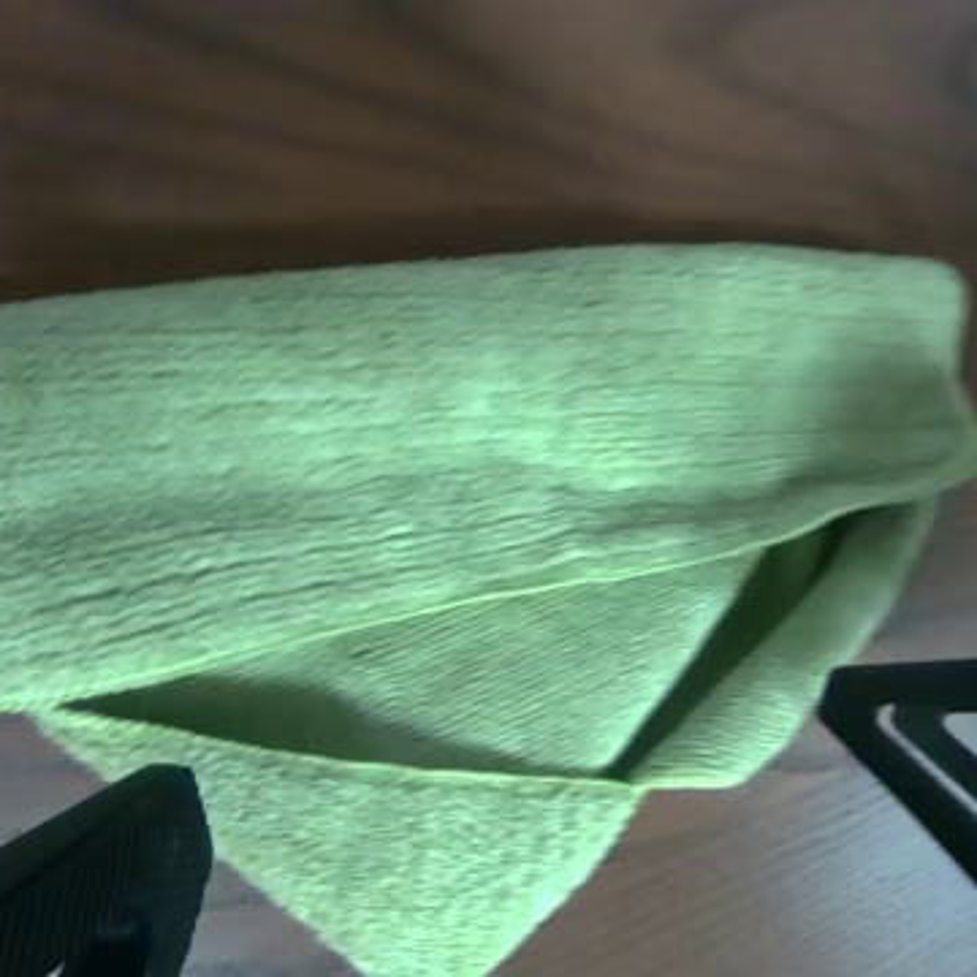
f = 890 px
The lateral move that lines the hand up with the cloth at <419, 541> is 4 cm to the left.
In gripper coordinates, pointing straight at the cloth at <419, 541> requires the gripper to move down.
